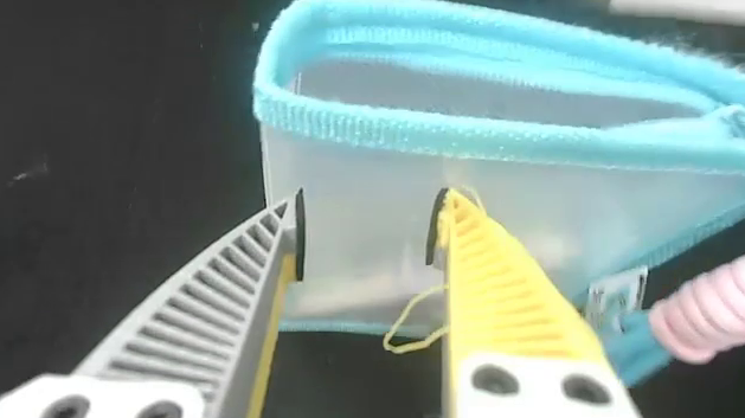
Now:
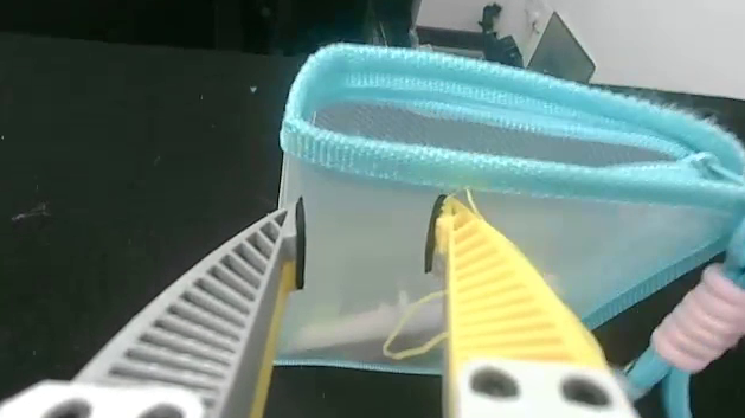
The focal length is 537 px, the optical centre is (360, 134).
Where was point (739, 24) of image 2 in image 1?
out of view
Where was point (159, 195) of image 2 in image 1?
[157, 151]
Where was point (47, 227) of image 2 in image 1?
[43, 190]
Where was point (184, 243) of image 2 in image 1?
[185, 203]
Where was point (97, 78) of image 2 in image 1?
[86, 20]
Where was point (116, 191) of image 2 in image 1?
[112, 147]
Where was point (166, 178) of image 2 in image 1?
[163, 131]
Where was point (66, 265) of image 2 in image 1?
[65, 230]
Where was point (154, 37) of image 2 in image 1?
out of view
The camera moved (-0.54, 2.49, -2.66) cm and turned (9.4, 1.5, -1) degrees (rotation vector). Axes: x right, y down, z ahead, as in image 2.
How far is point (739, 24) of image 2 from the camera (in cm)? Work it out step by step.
Same point in image 1: out of view, so can't triangulate
Depth: about 90.8 cm
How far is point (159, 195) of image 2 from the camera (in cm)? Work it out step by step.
Same point in image 1: (157, 151)
Lens distortion: small
Corrected for the turn = (157, 151) rotated by (-9.4, -1.5, 1) degrees = (136, 237)
Shift in y = 237 - 195 = 42 px
Pixels from centre = 237 - 134 = 103 px
Depth = (focal length * move down - pixels from centre * move ahead) / shift = (537 * 2.49 - 103 * (-2.66)) / 42 = (1337.13 - (-273.98)) / 42 = 1611.11 / 42 = 38.4 cm
